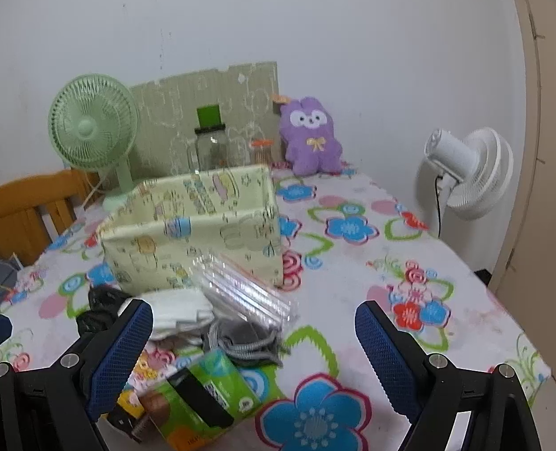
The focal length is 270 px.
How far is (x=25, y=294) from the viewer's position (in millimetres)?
290

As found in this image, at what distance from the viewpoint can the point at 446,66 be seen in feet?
2.172

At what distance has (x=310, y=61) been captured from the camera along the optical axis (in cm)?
63.2

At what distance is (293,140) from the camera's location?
618 mm

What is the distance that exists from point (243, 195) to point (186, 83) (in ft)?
1.445

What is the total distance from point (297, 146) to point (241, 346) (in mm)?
512

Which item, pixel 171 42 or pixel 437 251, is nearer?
pixel 437 251

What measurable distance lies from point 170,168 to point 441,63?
3.011ft

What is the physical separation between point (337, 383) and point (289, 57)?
712mm

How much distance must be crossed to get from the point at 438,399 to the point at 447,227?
1095 mm

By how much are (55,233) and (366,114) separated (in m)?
1.079

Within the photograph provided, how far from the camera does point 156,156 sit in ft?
2.275

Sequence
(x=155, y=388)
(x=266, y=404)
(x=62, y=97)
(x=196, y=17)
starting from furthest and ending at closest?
(x=196, y=17) > (x=62, y=97) > (x=266, y=404) > (x=155, y=388)

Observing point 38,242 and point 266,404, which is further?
point 38,242

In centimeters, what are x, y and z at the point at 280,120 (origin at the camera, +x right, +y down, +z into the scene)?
(0.9, -26.2, 65.2)

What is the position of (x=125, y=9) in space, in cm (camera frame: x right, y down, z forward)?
(-39.3, -58.9, 47.7)

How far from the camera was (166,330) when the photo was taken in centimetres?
19.3

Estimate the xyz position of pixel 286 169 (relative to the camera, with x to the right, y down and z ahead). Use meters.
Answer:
(0.022, -0.141, 0.679)

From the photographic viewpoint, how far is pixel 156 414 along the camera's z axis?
136mm

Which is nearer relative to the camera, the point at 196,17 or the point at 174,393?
the point at 174,393

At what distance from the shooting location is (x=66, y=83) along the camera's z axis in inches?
21.03

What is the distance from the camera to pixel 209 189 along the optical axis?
1.260 feet

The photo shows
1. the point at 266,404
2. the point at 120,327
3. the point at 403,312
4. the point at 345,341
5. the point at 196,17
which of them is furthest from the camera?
the point at 196,17
